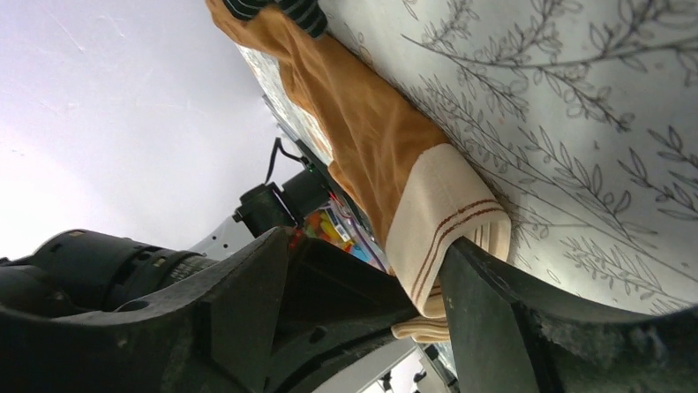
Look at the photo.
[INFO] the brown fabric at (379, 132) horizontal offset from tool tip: 8 mm to the right
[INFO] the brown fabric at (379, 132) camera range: 171 mm
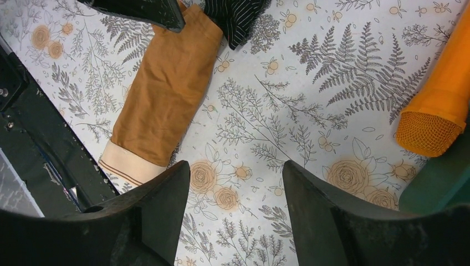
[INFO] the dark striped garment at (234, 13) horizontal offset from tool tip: 3 mm to the left
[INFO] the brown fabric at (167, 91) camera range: 295 mm
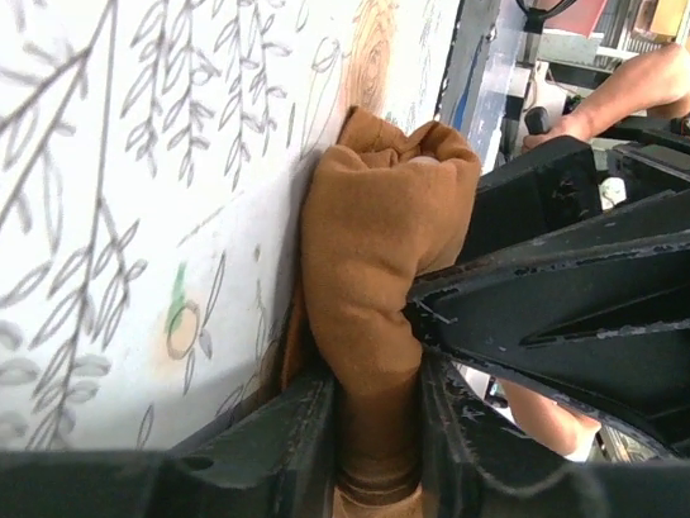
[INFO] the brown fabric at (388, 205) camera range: 112 mm
